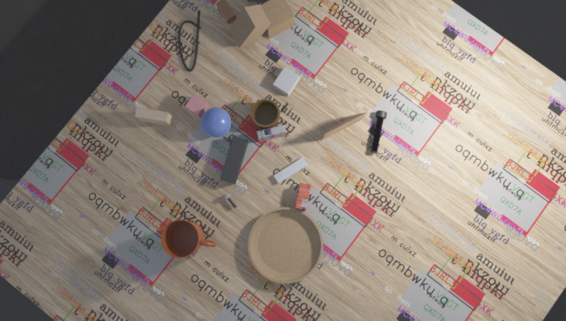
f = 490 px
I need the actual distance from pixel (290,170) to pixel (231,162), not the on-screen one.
about 0.131 m
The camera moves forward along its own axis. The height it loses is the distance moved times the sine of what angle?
about 83°
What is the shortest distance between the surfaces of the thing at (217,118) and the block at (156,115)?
about 0.072 m
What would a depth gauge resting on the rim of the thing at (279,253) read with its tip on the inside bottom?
about 0.018 m
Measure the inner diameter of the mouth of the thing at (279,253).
about 0.156 m
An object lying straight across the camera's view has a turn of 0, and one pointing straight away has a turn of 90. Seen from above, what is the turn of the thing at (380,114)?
about 78°
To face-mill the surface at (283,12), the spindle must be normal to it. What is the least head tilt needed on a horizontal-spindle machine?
about 90°
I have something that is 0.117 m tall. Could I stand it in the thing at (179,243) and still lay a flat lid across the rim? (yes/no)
no
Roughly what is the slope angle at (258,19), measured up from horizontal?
about 34°
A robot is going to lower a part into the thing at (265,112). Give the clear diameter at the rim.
about 0.055 m
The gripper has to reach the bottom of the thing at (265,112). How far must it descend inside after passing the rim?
about 0.036 m
